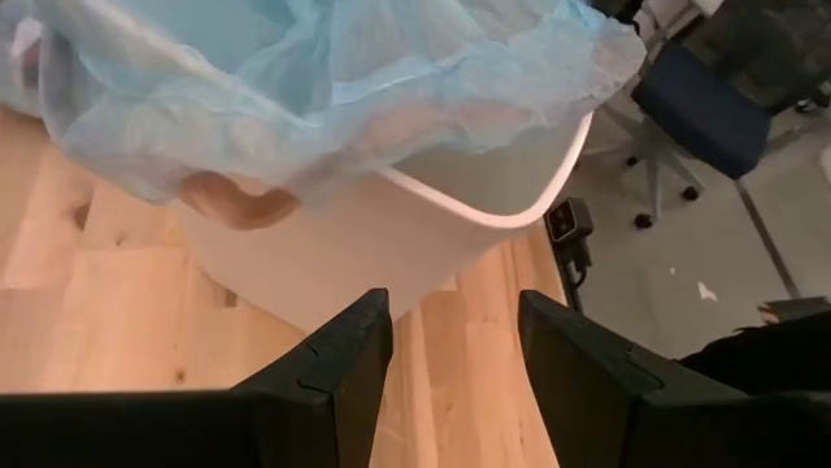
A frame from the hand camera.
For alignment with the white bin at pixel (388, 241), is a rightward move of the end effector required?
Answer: No.
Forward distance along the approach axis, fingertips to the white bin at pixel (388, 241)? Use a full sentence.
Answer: Along where the gripper points, the separation between its tips and the white bin at pixel (388, 241) is 0.08 metres.
